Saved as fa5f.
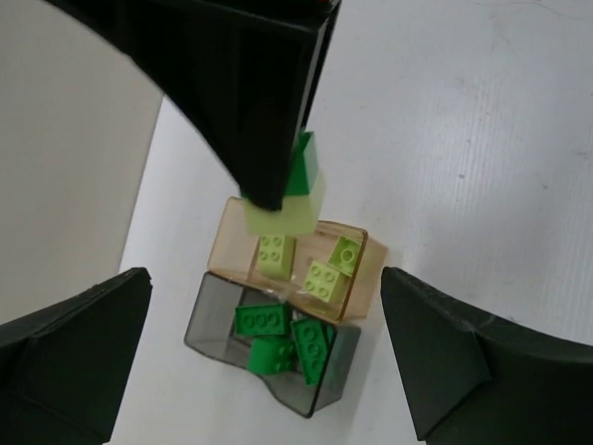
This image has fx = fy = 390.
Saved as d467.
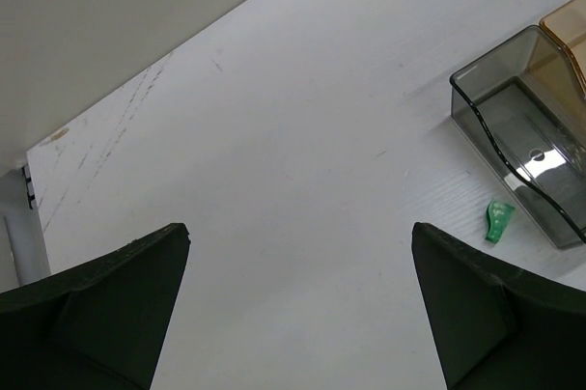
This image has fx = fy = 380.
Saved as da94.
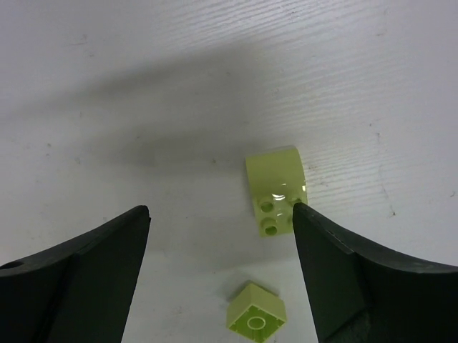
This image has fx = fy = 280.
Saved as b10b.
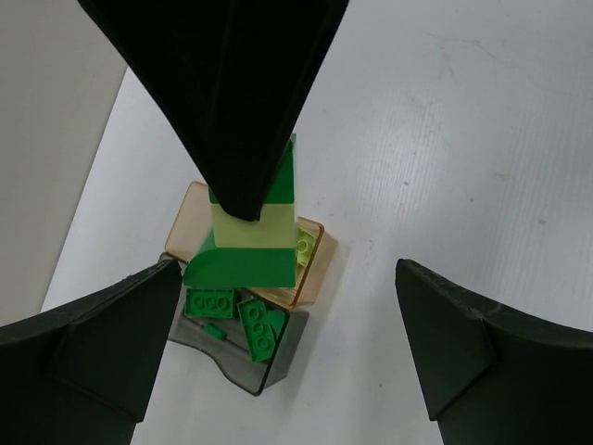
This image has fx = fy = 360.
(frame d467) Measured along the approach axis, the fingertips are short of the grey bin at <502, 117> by 187mm.
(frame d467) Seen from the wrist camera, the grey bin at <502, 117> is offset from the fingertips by 182mm to the right.
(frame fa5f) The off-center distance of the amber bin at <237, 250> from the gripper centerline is 41mm to the left.
